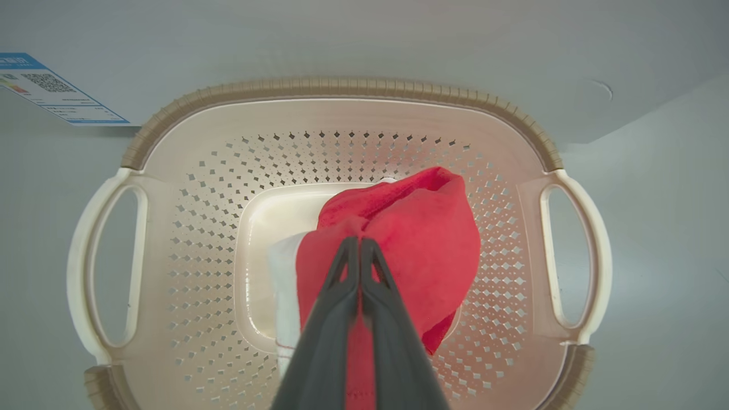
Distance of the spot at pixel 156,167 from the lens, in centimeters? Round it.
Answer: 18 centimeters
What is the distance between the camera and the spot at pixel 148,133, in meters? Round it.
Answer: 0.16 meters
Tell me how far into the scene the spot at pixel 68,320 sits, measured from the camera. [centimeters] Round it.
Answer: 25 centimeters
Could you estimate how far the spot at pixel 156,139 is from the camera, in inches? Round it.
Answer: 7 inches
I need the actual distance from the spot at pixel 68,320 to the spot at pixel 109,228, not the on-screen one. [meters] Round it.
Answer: 0.10 meters
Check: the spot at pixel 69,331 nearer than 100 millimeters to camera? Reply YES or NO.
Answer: NO
